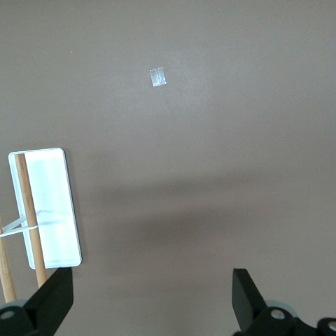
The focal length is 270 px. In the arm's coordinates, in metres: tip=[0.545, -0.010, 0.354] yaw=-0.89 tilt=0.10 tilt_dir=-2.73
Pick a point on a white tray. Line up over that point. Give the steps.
White tray: at (50, 209)
Where the gripper would land: (170, 168)
Error right in the image ≈ -0.236 m
Error up in the image ≈ -0.077 m
Image right, in the arm's axes = (cos(yaw), sin(yaw)) = (cos(-0.89), sin(-0.89)) = (0.629, -0.777)
Image up, in the arm's axes = (-sin(yaw), cos(yaw)) = (0.777, 0.629)
Move = error right · image right + error up · image up = -0.236 · (0.629, -0.777) + (-0.077) · (0.777, 0.629) = (-0.208, 0.135) m
Goal = tip + move = (0.545, -0.010) + (-0.208, 0.135) = (0.337, 0.125) m
Length of the move = √((-0.208)² + 0.135²) = 0.248 m
Lined up before the move (within 0.02 m)? 0.248 ≥ 0.02, so no
